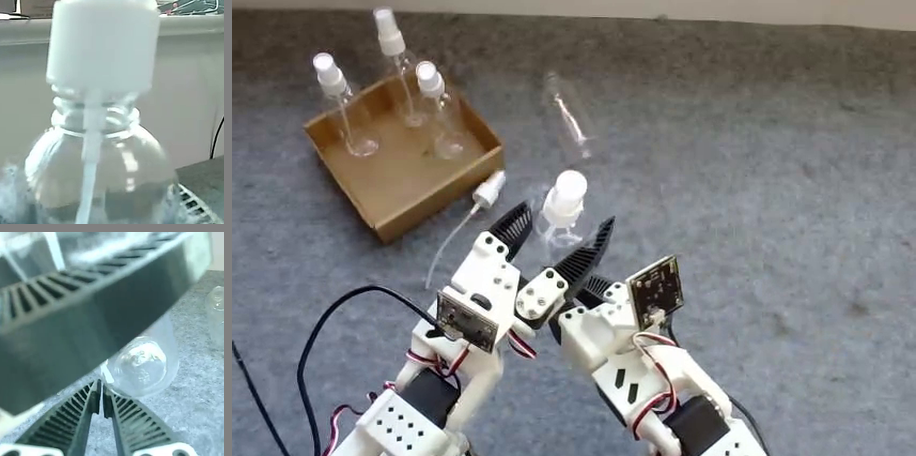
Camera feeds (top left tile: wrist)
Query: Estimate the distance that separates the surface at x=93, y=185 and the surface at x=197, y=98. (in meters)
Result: 0.631 meters
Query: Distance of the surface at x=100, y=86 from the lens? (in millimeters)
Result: 96 millimeters
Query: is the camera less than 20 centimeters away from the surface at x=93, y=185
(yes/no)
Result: yes
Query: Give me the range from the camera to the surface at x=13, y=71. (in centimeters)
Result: 47.5 centimeters
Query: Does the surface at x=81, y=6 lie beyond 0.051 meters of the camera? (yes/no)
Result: yes
